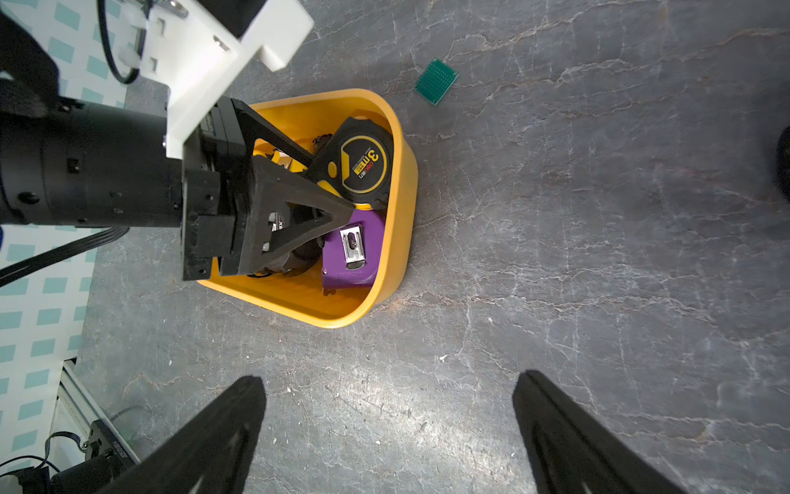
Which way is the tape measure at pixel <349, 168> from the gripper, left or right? Left.
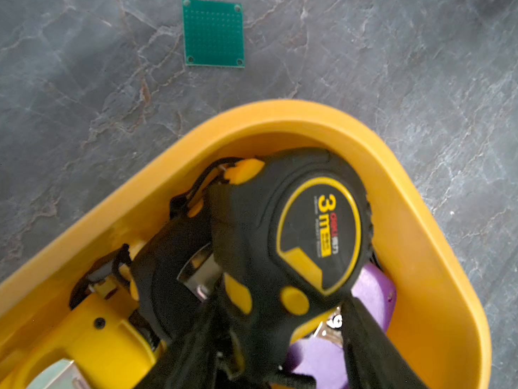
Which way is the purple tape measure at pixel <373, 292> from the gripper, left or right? Right.
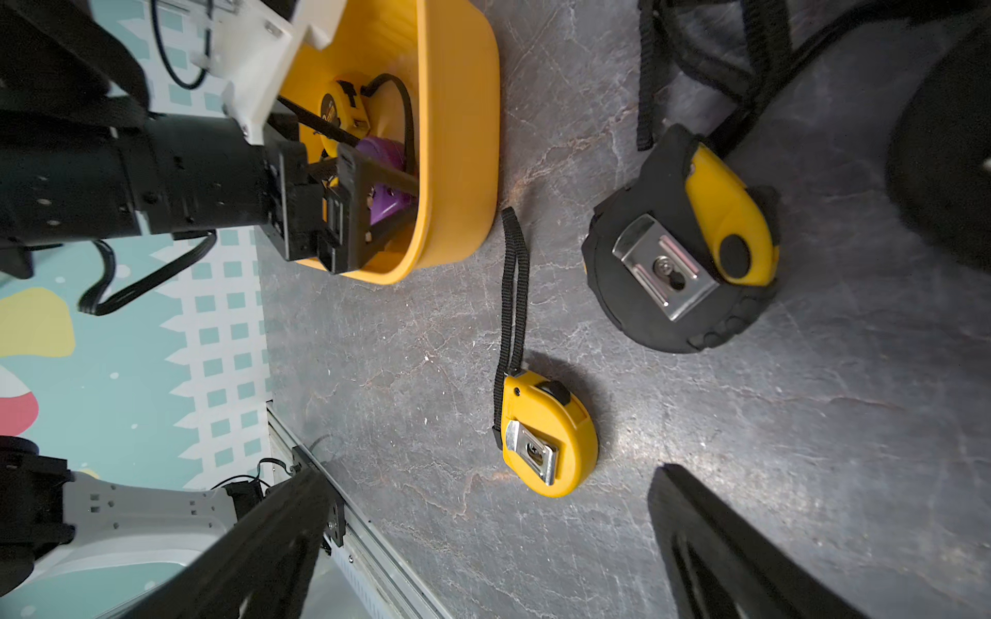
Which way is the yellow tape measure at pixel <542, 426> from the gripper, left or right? Right.
